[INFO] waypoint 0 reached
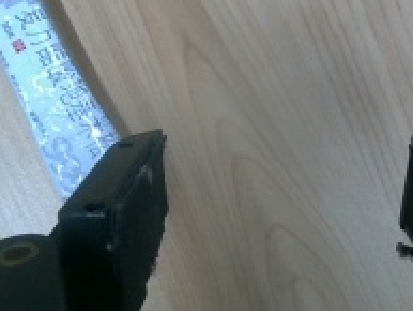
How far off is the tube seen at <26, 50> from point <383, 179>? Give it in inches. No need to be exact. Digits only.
5

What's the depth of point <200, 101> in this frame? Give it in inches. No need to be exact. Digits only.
7

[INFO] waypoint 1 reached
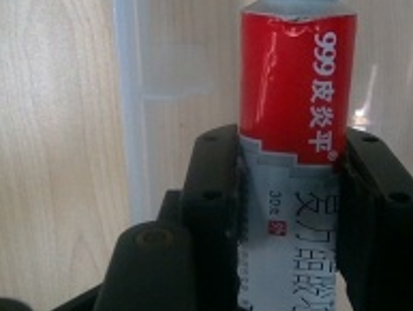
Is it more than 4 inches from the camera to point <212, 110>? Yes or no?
Yes

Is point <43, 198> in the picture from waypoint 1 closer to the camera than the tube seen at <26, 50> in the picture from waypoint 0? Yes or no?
No

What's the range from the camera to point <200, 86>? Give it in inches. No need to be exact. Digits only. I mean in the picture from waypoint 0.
7

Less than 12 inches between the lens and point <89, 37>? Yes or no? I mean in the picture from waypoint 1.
Yes

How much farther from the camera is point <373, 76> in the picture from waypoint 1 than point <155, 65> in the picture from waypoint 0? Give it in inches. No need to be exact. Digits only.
2

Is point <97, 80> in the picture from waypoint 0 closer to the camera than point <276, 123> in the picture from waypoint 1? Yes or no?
No

